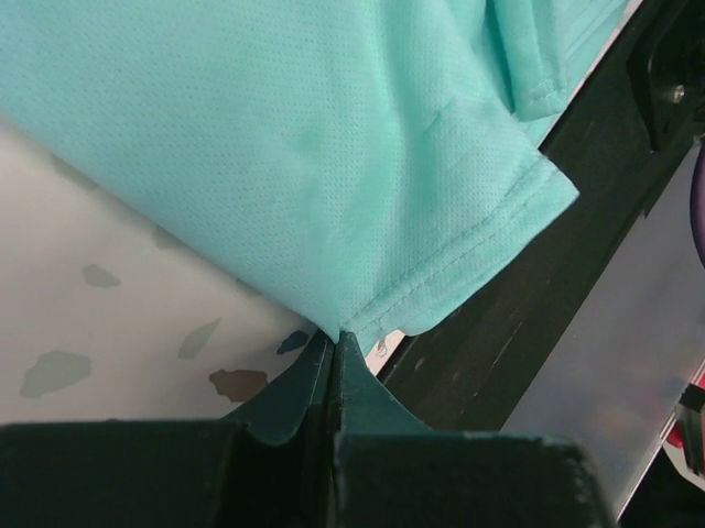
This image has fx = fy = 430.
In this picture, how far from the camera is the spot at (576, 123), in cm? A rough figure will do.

20

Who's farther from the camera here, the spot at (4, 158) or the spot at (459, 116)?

spot at (459, 116)

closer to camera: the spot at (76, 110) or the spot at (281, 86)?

spot at (76, 110)

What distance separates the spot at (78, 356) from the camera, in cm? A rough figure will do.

10

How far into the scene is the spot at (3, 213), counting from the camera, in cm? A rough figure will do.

9

